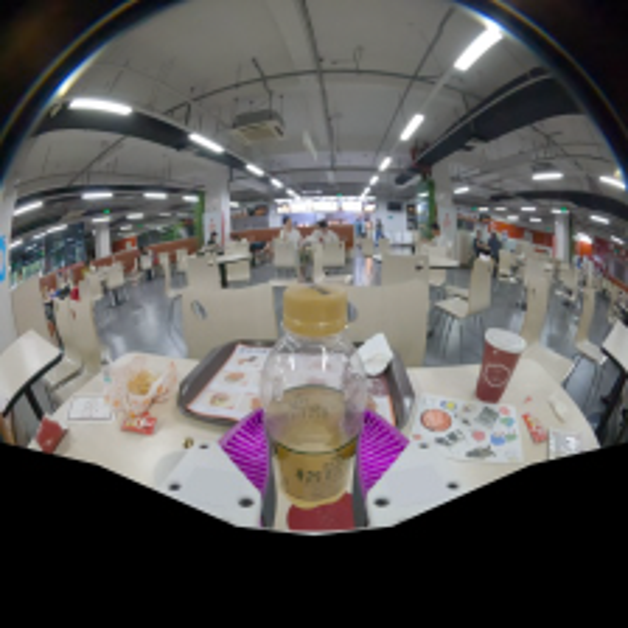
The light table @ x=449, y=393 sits 40.4 cm from the camera.
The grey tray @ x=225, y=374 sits 49.7 cm from the camera.
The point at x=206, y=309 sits 78.6 cm from the camera.
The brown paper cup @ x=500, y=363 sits 32.2 cm from the camera.
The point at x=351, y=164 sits 659.3 cm from the camera.
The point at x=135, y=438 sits 28.7 cm from the camera.
